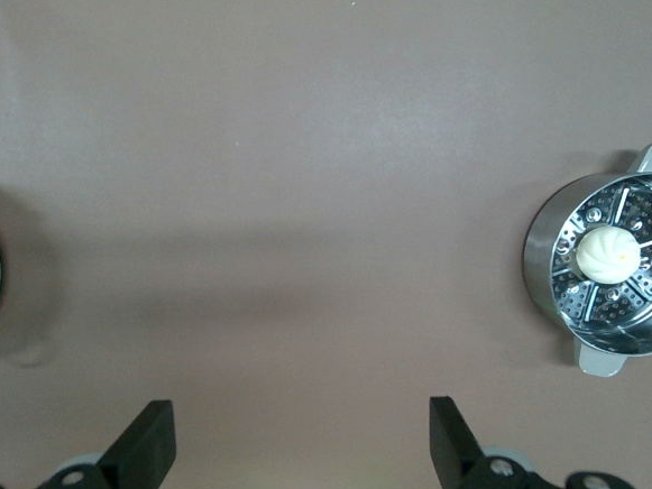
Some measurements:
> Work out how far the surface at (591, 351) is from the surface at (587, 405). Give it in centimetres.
12.6
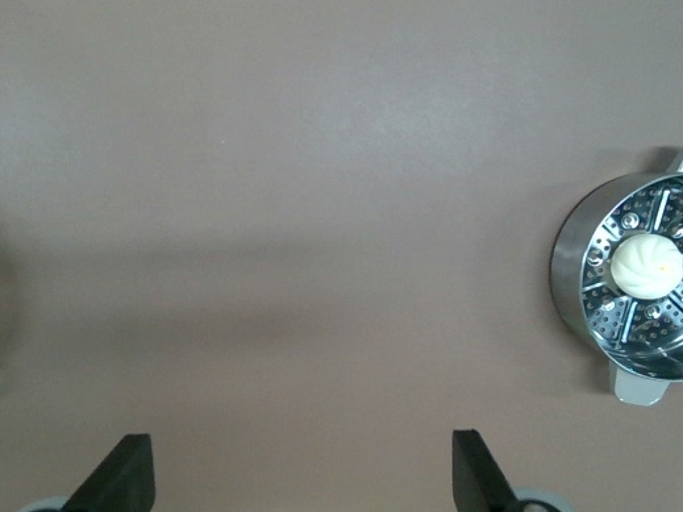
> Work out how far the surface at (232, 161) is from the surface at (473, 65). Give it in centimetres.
30.4
